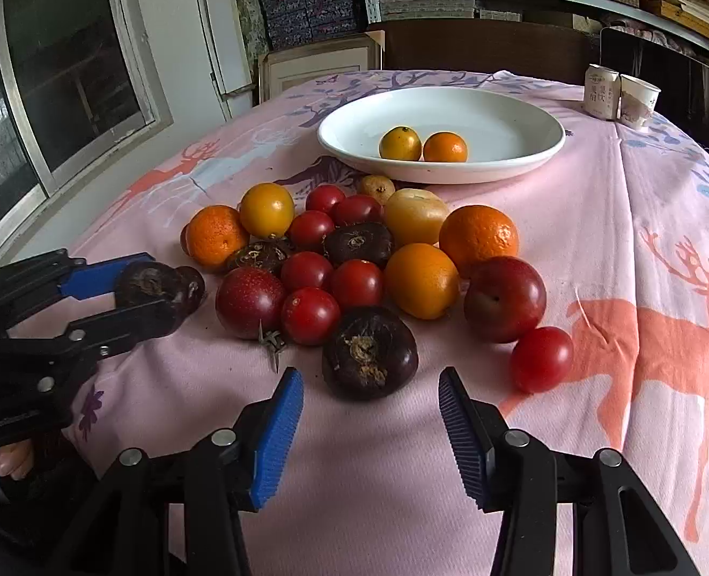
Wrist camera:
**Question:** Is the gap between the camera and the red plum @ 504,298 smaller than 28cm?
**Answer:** Yes.

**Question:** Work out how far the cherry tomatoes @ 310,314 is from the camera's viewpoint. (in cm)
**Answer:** 15.4cm.

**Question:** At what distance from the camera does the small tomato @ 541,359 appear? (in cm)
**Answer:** 11.8cm.

